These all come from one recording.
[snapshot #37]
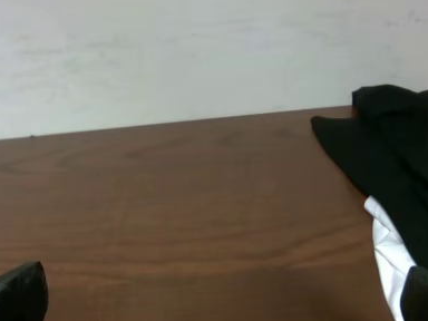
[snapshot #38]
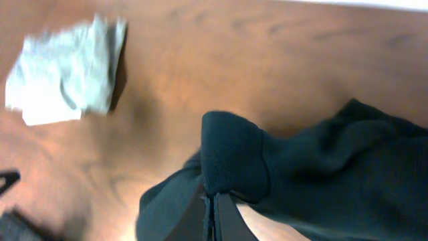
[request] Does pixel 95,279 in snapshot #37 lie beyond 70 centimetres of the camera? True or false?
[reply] false
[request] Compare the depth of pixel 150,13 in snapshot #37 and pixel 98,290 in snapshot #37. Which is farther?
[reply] pixel 150,13 in snapshot #37
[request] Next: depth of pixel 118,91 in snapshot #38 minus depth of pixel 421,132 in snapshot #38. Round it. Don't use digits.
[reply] twenty-one centimetres
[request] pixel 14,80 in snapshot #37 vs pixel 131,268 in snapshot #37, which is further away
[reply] pixel 14,80 in snapshot #37
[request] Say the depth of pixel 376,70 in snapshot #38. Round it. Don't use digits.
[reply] forty-two centimetres
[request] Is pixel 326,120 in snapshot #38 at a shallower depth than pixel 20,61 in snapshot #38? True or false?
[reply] true
